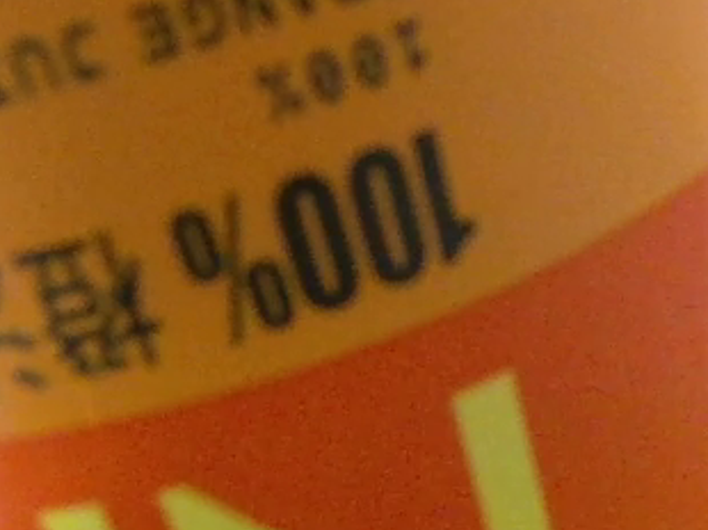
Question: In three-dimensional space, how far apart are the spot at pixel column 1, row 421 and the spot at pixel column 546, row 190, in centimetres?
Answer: roughly 3.1 centimeters

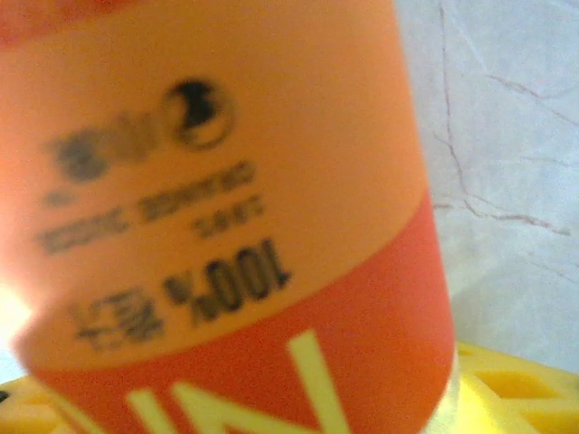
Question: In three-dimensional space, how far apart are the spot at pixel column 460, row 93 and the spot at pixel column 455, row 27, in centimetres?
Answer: roughly 1.3 centimeters

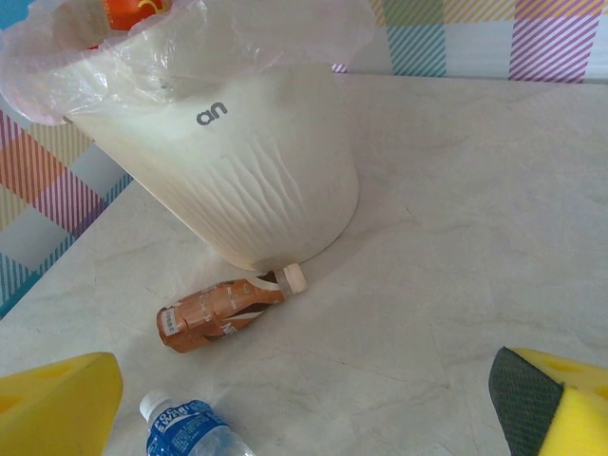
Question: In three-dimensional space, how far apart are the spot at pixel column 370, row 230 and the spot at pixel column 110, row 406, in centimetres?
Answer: roughly 38.5 centimeters

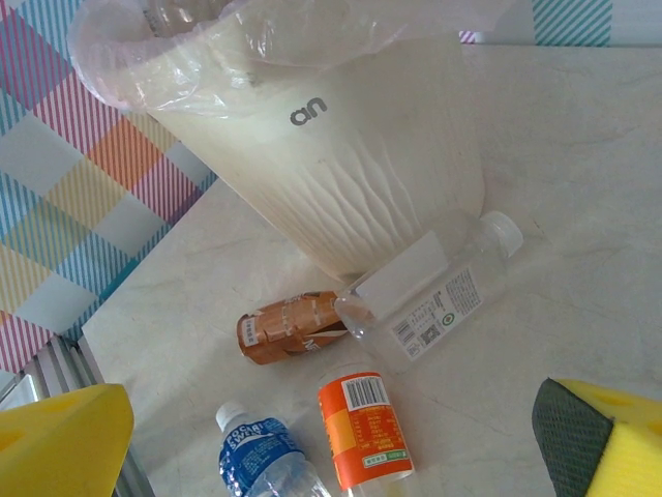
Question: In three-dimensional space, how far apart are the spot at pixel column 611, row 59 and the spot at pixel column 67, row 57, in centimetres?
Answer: roughly 70.0 centimeters

